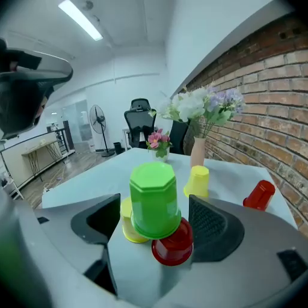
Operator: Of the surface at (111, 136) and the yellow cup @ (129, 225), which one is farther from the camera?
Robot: surface at (111, 136)
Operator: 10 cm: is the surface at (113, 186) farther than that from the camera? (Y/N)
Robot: Y
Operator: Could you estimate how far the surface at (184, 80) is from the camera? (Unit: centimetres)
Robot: 96.1
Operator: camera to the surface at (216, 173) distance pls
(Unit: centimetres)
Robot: 31.7
